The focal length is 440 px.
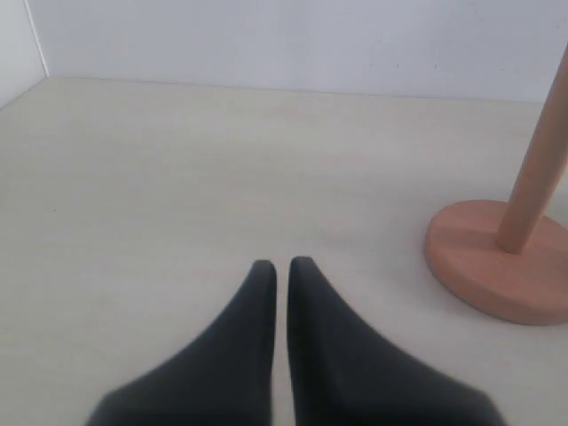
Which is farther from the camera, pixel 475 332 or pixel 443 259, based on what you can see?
pixel 443 259

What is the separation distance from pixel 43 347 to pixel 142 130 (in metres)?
0.337

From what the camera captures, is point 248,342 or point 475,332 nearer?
point 248,342

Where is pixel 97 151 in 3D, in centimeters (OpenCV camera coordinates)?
(-22.6, -5.1, 53.8)

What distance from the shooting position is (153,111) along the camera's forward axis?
25.03 inches

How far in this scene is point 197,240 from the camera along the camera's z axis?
401 mm

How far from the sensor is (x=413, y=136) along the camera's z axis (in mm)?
572

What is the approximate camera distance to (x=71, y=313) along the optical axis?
334 mm

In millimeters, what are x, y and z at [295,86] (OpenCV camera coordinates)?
(22, -169, 692)

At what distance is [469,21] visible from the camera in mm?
602

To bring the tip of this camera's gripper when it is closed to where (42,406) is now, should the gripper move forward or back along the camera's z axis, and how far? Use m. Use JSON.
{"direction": "forward", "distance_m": 0.154}

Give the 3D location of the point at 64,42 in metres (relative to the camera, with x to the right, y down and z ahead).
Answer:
(-0.348, -0.241, 0.705)

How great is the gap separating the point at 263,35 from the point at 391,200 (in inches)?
13.46

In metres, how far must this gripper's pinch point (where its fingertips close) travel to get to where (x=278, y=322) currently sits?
0.219

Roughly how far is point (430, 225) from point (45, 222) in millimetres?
362

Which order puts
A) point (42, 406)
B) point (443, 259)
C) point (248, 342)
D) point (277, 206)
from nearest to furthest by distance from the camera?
1. point (248, 342)
2. point (42, 406)
3. point (443, 259)
4. point (277, 206)

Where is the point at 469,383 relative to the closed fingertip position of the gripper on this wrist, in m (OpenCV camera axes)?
(0.120, 0.092, 0.167)

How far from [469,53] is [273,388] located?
1.780 ft

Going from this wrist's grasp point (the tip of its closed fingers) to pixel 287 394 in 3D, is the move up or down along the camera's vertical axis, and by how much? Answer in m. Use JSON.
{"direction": "down", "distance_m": 0.098}

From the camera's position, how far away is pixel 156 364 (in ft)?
0.979

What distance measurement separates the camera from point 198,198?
18.00 inches

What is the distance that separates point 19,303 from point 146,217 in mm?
128

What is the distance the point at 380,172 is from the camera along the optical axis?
498 millimetres

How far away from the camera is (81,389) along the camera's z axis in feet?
0.932

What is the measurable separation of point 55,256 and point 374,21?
49.9cm

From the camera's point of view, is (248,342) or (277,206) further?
(277,206)

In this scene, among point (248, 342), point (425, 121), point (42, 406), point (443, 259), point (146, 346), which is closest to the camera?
point (248, 342)
